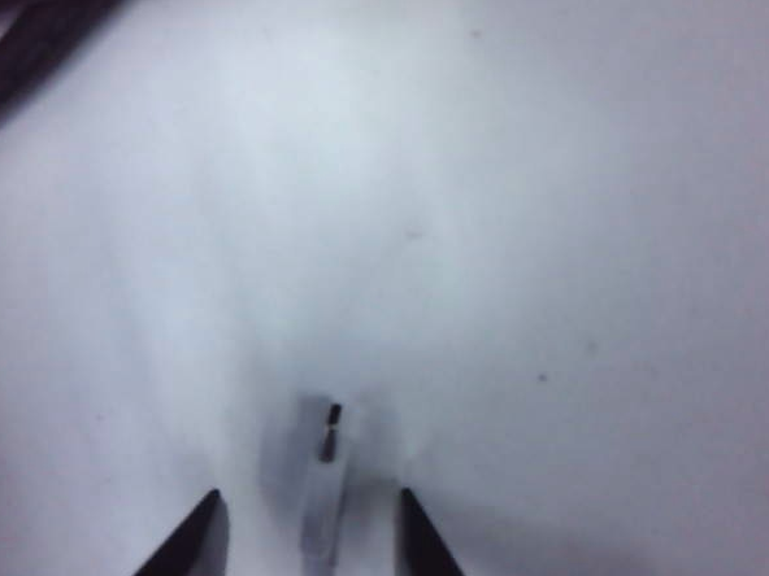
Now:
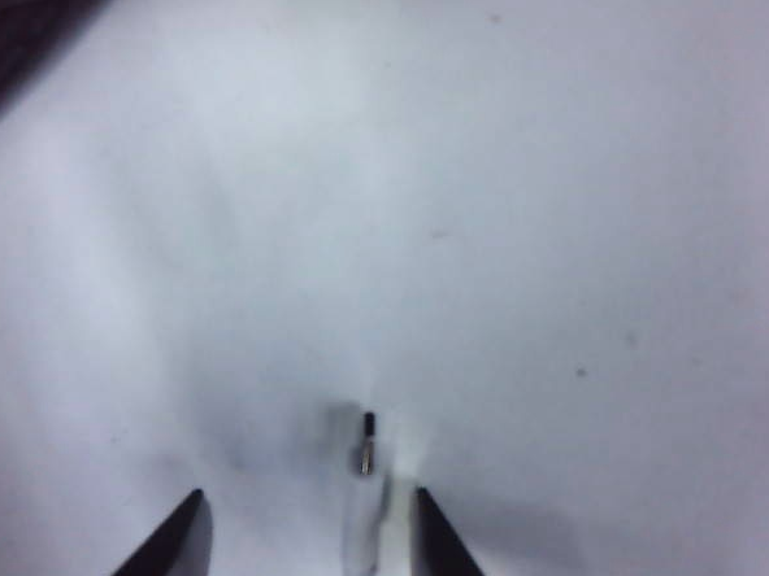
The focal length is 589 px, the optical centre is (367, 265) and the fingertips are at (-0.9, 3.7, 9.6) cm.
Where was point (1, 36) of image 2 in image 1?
[30, 33]
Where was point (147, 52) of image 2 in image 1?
[156, 54]
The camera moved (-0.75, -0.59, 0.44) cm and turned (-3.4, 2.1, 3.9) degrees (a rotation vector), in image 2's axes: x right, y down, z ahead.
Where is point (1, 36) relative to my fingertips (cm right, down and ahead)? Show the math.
In image 1: (30, 33)
Lens distortion: small
Without the rotation = (30, 33) rotated by (3.4, -2.1, -3.9) degrees = (-25, 11)
Parallax in x = -25 − 1 = -26 px
Pixels from centre = -25 − 367 = -392 px
Depth = (focal length × move right − pixels from centre × move ahead) / parallax = (589 × (-0.75) − (-392) × 0.44) / (-26) = (-441.75 − (-172.48)) / (-26) = -269.27 / (-26) = 10.4 cm
Right of the camera = (x − centre x) × depth / focal length = (1 − 367) × 10.4 / 589 = -6.5 cm
Down from the camera = (y − centre y) × depth / focal length = (36 − 265) × 10.4 / 589 = -4.0 cm
From the fingertips = (right, down, depth) − fingertips = (-6.5, -4.0, 10.4) − (-0.9, 3.7, 9.6) = (-5.6, -7.7, 0.8) cm
Would closing now pinch that exact spot? no
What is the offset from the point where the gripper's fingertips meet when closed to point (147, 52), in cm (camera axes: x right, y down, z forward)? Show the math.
In image 1: (156, 54)
Lens distortion: small
Without the rotation = (156, 54) rotated by (3.4, -2.1, -3.9) degrees = (110, 27)
Parallax in x = 110 − 147 = -37 px
Pixels from centre = 110 − 367 = -257 px
Depth = (focal length × move right − pixels from centre × move ahead) / parallax = (589 × (-0.75) − (-257) × 0.44) / (-37) = (-441.75 − (-113.08)) / (-37) = -328.67 / (-37) = 8.9 cm
Right of the camera = (x − centre x) × depth / focal length = (147 − 367) × 8.9 / 589 = -3.3 cm
Down from the camera = (y − centre y) × depth / focal length = (52 − 265) × 8.9 / 589 = -3.2 cm
From the fingertips = (right, down, depth) − fingertips = (-3.3, -3.2, 8.9) − (-0.9, 3.7, 9.6) = (-2.4, -6.9, -0.7) cm
Would closing now pinch that exact spot? no
